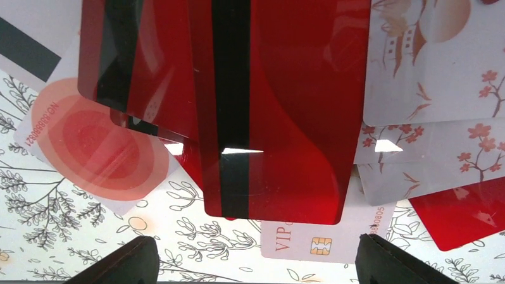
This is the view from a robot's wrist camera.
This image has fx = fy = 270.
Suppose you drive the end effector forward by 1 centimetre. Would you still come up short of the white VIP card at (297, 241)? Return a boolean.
True
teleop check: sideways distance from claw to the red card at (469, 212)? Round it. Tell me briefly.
Roughly 8 centimetres right for the red card at (469, 212).
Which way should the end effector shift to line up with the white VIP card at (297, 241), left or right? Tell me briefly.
Looks like right.
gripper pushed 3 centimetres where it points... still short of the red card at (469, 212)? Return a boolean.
False
